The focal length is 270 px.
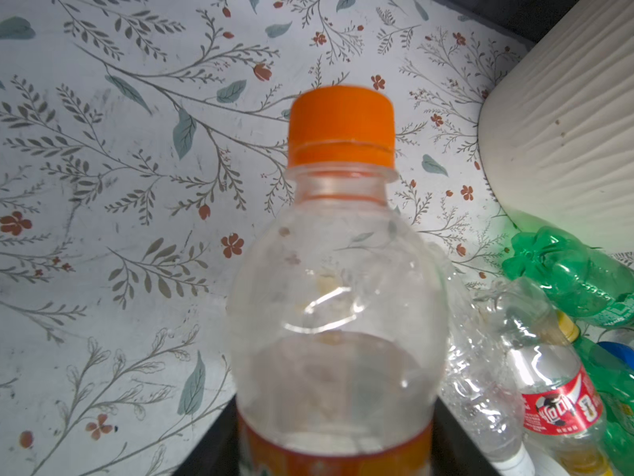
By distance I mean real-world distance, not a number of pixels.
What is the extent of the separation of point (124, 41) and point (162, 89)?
46 millimetres

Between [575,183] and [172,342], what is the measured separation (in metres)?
0.33

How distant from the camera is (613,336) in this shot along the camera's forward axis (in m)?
0.27

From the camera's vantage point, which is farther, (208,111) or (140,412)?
(208,111)

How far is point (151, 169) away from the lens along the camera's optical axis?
0.20 metres

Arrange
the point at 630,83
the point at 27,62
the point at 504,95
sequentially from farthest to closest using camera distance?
the point at 504,95
the point at 27,62
the point at 630,83

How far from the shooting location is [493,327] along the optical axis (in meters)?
0.19

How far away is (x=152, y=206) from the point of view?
0.20 meters

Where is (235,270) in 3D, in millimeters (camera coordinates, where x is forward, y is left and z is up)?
(201, 59, -22)

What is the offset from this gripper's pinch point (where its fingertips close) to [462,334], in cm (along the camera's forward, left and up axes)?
(7.3, -8.9, -0.7)

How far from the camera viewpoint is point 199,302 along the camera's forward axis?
0.627ft

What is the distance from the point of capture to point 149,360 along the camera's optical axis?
7.00 inches

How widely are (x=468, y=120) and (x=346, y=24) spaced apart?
165 mm

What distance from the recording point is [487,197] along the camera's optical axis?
10.82 inches

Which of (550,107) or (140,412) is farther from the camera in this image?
(550,107)

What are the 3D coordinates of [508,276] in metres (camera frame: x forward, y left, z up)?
(0.250, -0.188, -0.035)

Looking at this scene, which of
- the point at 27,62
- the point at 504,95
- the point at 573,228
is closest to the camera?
the point at 27,62

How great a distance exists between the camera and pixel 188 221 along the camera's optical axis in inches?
7.94

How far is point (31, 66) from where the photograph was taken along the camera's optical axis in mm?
201

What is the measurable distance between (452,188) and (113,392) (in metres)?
0.31

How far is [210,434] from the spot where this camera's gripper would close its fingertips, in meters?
0.04

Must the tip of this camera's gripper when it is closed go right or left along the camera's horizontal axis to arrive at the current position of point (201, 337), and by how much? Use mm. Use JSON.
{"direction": "left", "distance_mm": 83}

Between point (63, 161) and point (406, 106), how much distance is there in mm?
290

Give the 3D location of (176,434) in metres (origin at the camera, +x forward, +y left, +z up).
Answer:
(0.172, 0.086, -0.114)

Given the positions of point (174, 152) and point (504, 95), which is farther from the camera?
point (504, 95)

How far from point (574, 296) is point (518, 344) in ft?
0.28

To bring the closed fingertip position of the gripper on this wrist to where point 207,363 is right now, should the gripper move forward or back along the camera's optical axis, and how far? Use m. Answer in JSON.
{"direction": "forward", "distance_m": 0.091}
